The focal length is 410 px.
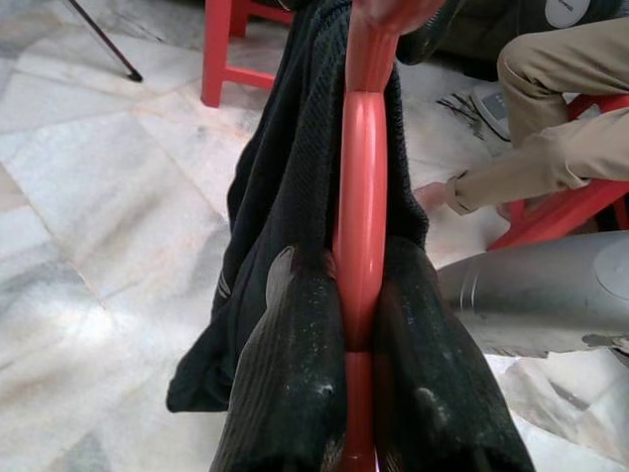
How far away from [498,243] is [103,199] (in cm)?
98.1

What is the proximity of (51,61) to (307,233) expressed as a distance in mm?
1362

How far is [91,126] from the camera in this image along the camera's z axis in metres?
1.042

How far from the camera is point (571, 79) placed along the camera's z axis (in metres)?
0.849

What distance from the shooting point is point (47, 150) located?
98.8 cm

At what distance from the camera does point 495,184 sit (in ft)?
2.802

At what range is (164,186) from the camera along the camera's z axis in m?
0.987

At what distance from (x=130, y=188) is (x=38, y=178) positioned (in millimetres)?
210

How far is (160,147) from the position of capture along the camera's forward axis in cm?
104.3

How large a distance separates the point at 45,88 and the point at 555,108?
50.51 inches

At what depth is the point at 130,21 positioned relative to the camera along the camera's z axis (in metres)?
1.261

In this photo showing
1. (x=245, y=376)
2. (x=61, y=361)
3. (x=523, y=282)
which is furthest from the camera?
(x=61, y=361)

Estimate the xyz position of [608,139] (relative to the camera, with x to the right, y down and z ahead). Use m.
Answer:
(0.527, -0.173, 0.710)

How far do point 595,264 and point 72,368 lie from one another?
85.4cm

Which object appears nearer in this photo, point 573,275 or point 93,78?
point 573,275

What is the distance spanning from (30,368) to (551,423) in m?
1.132

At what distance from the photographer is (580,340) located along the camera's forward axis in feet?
1.008

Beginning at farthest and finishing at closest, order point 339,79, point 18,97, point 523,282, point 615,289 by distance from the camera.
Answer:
point 18,97
point 523,282
point 615,289
point 339,79

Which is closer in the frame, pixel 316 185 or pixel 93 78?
pixel 316 185

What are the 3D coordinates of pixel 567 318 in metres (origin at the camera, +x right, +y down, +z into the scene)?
(0.194, 0.063, 0.303)

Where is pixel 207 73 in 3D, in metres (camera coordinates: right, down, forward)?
(-0.279, -0.425, 1.055)

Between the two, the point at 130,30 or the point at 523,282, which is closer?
the point at 523,282

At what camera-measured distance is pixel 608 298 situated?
0.276m
